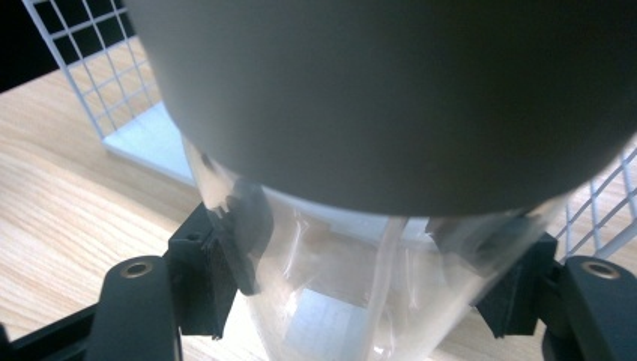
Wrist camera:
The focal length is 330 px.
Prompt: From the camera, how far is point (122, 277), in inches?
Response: 2.4 inches, roughly.

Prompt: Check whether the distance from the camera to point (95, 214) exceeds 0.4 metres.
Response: No

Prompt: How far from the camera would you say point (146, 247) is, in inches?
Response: I'd say 10.3 inches.

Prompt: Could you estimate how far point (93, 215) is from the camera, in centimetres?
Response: Point (93, 215) sits about 28.1 centimetres away.

